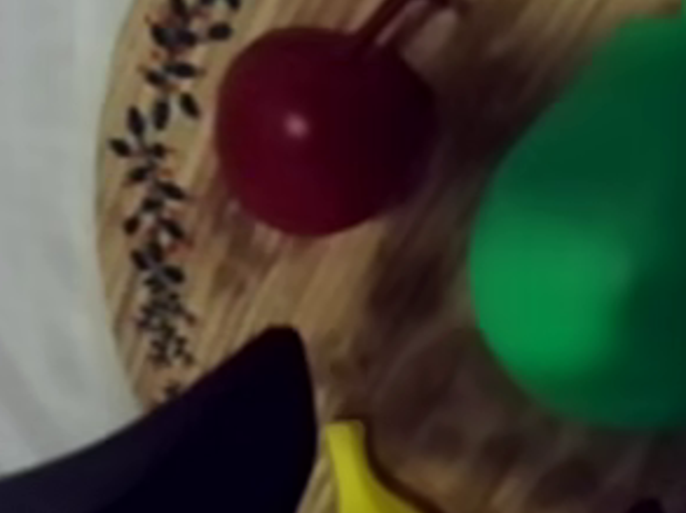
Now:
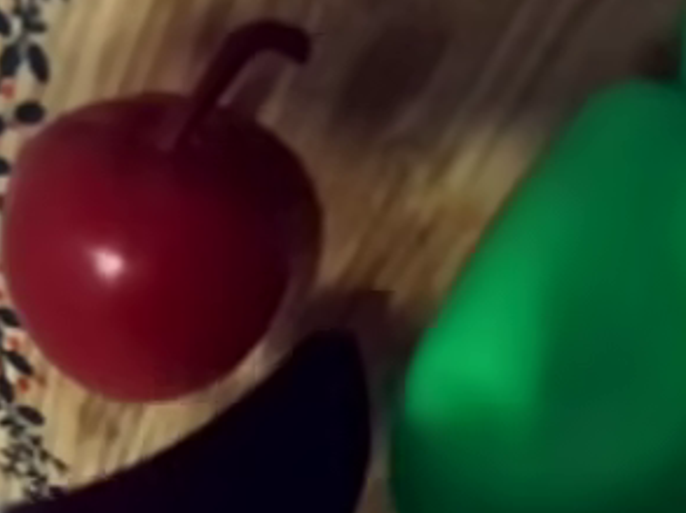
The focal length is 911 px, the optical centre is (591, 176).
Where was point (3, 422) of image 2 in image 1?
[148, 281]
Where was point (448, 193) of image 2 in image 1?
[521, 100]
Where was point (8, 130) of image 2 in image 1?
[199, 43]
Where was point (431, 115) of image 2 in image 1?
[515, 45]
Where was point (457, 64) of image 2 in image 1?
[535, 11]
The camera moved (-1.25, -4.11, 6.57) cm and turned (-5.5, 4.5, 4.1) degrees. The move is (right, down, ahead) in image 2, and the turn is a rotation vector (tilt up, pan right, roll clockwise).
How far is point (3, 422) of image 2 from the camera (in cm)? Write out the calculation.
In image 1: (148, 281)
Lens distortion: too large to triangulate
Depth ≈ 18.0 cm
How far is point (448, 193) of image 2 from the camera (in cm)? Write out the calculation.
In image 1: (521, 100)
Lens distortion: small
With the camera's turn undone = (521, 100) rotated by (5.5, -4.5, -4.1) degrees = (439, 18)
Parallax in y = 18 - 193 = -175 px
Pixels from centre = 18 - 176 = -158 px
Depth = (focal length * move down - pixels from centre * move ahead) / parallax = (911 * (-4.11) - (-158) * 6.57) / (-175) = (-3744.21 - (-1038.06)) / (-175) = -2706.15 / (-175) = 15.5 cm
